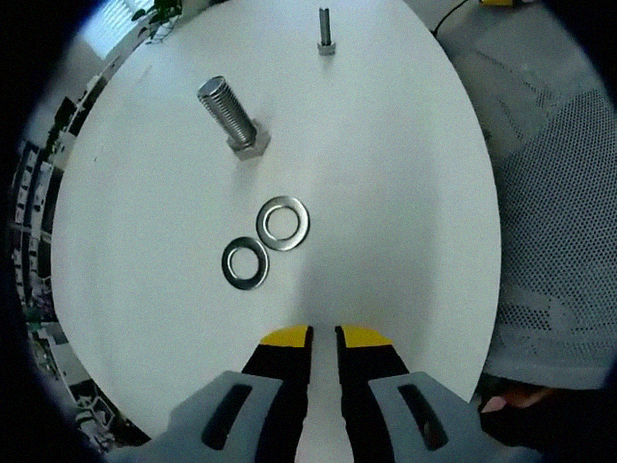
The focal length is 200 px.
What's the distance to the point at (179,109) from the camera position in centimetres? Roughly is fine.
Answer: Around 17 cm.
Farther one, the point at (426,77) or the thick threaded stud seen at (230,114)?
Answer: The point at (426,77).
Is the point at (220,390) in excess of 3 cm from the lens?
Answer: Yes.
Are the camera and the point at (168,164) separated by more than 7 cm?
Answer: Yes.
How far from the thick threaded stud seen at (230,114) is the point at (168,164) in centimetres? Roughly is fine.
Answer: Around 11 cm.
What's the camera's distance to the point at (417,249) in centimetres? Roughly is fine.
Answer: Around 13 cm.
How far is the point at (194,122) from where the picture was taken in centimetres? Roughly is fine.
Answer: Around 16 cm.
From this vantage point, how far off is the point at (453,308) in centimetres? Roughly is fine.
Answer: Around 12 cm.
